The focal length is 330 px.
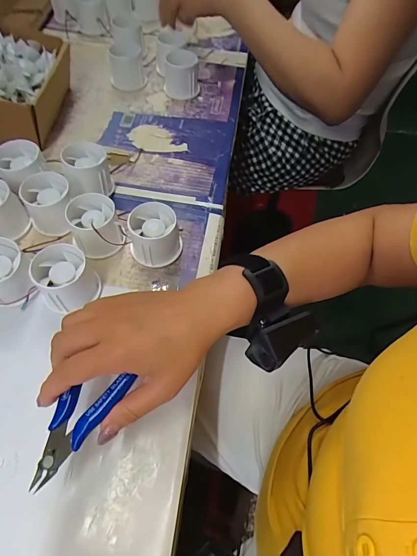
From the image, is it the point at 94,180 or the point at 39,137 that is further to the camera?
the point at 39,137

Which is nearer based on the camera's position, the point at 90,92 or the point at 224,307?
the point at 224,307

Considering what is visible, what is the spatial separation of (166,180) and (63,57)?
9.52 inches

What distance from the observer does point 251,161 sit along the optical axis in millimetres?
721

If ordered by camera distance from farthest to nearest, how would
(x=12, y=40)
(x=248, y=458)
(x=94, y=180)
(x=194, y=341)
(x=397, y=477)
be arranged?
(x=12, y=40)
(x=248, y=458)
(x=94, y=180)
(x=194, y=341)
(x=397, y=477)

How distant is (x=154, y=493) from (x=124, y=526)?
0.100ft

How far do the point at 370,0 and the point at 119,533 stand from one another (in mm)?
651

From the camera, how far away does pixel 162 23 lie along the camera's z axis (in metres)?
0.56

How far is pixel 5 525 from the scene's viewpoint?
0.25 m

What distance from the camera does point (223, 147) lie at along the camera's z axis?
18.95 inches

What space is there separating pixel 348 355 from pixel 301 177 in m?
0.42

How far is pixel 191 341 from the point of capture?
0.804 ft

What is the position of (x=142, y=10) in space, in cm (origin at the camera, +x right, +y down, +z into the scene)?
(-14.2, -57.5, 70.1)

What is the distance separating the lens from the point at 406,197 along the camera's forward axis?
5.554 ft

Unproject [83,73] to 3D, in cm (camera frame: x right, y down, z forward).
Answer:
(-20.9, -34.3, 54.8)

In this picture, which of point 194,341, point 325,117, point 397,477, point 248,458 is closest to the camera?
point 397,477

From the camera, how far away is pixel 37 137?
0.43m

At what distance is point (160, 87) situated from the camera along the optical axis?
542 mm

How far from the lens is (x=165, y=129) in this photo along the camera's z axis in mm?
493

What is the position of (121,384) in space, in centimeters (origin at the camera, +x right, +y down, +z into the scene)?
(-6.6, 8.1, 24.8)

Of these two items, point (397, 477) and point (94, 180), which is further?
point (94, 180)

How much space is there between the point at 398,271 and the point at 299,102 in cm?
43.9

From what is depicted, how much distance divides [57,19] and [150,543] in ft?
2.72
